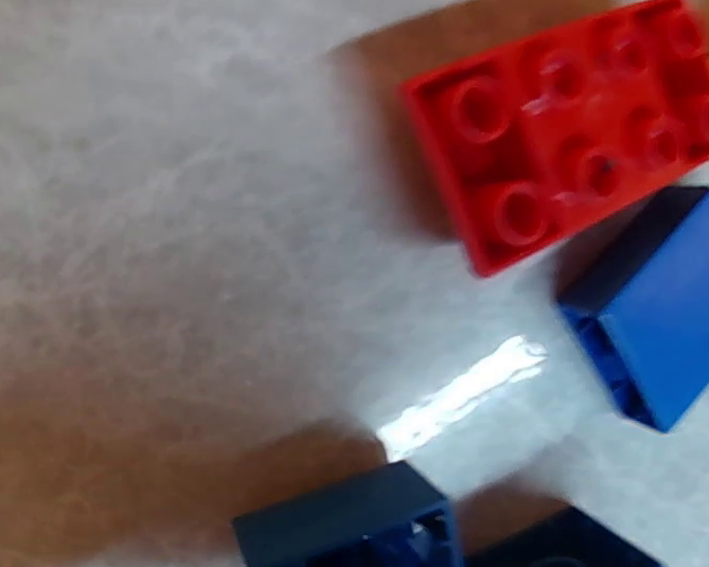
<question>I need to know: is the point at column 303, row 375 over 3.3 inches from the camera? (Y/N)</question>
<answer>Y</answer>
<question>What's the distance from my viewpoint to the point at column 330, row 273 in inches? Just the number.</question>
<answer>4.6</answer>
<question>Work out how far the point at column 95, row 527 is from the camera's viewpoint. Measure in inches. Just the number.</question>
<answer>4.3</answer>
